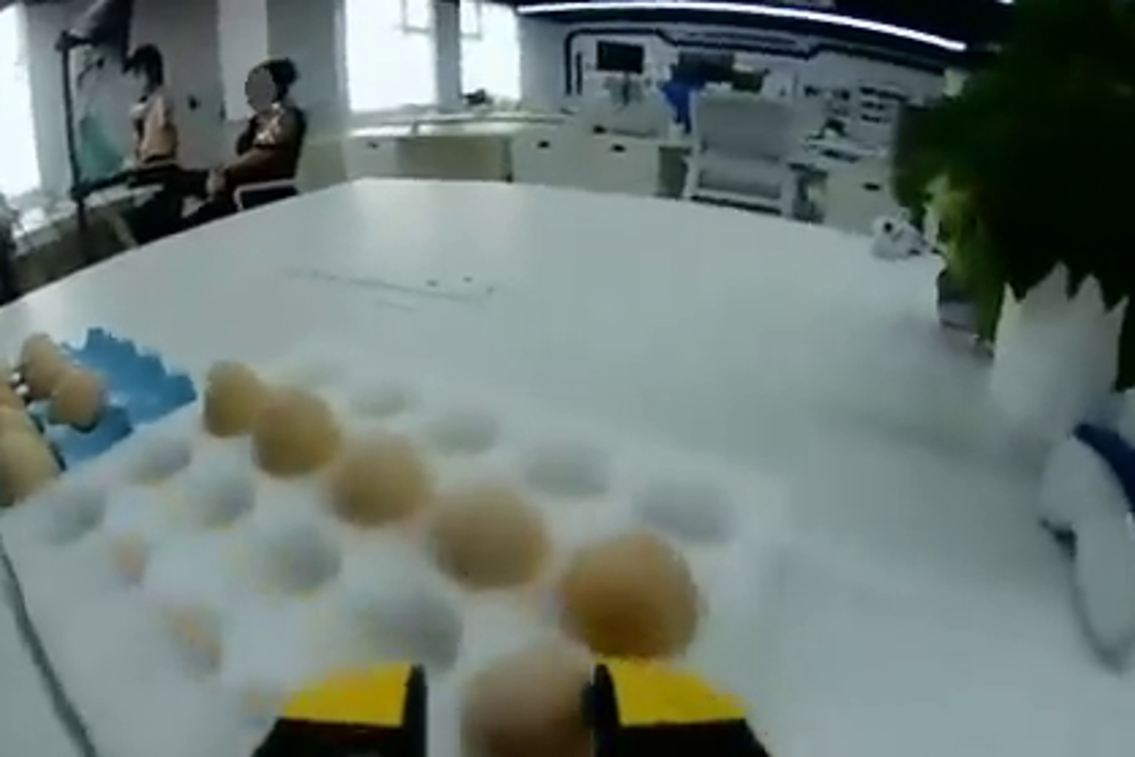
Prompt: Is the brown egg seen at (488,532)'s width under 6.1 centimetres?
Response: Yes.

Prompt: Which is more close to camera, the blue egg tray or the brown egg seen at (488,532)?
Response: The brown egg.

